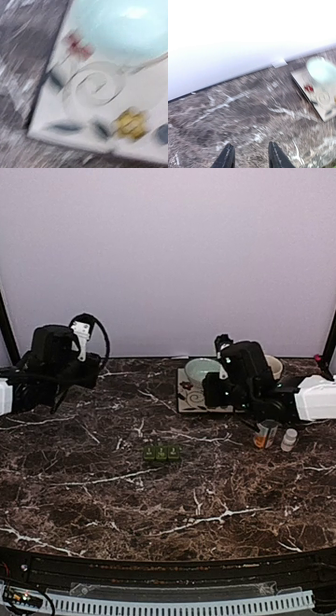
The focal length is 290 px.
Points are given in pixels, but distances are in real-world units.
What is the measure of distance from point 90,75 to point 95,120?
54mm

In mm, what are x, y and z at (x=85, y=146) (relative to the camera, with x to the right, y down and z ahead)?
(3, 59, 265)

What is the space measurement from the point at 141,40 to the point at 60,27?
0.12 m

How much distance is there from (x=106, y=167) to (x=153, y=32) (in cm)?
14.5

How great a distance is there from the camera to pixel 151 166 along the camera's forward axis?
268 millimetres

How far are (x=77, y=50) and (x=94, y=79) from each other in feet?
0.14

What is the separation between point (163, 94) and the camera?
29.7cm

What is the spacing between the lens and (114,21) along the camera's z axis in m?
0.30

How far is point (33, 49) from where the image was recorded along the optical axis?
34.7 centimetres

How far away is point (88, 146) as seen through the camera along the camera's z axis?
265 millimetres

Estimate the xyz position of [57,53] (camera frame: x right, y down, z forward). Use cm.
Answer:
(-3.0, -3.4, 32.0)

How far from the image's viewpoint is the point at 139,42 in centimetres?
29.7

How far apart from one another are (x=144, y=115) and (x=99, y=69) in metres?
0.07

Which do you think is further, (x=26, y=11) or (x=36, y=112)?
(x=26, y=11)

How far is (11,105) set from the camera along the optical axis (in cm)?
31.0

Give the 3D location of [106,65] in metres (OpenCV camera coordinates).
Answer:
(0.026, -0.021, 0.318)

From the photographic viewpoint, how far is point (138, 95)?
298 millimetres

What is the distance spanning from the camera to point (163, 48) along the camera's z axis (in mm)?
260

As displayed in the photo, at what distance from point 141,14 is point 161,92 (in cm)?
8.6
